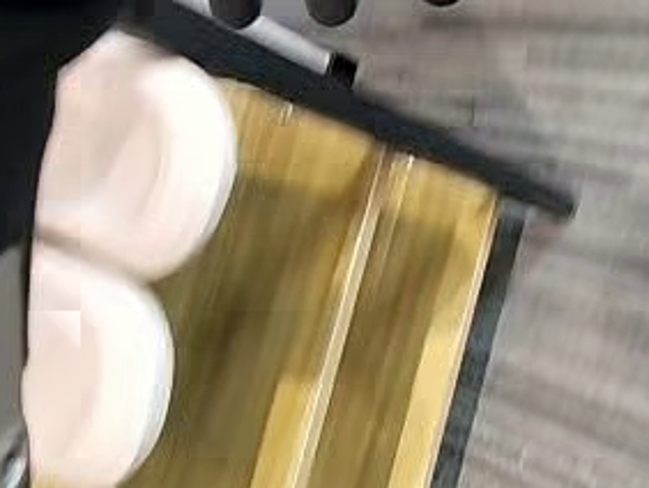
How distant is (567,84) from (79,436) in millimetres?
572

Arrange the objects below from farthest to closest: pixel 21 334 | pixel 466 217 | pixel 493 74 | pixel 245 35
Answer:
pixel 493 74 > pixel 466 217 > pixel 245 35 > pixel 21 334

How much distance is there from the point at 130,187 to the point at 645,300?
1.614 feet

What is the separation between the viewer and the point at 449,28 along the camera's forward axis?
76.2 cm

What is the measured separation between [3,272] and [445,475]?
690mm

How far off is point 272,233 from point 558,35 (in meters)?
0.38

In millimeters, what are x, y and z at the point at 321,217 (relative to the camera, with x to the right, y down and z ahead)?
(-2, -17, 473)

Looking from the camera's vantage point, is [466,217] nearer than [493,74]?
Yes

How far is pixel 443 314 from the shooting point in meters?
0.62

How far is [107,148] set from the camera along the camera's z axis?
0.983 ft

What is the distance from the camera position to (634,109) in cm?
66.4

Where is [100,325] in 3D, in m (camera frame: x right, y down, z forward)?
(-0.087, 0.033, 0.277)

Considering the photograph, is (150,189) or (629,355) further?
(629,355)

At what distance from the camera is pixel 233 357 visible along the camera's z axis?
491mm

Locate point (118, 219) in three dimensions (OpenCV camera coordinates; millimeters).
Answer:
(-82, -9, 284)

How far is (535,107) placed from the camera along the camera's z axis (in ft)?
2.32

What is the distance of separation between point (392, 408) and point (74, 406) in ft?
1.27

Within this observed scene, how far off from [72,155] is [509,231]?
19.04 inches

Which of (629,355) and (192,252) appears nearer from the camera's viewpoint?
(192,252)

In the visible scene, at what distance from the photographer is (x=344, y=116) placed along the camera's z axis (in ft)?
1.26

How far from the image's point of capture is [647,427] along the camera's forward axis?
0.63m

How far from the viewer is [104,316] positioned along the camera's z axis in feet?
0.91

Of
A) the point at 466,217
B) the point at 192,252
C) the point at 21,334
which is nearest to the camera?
the point at 21,334
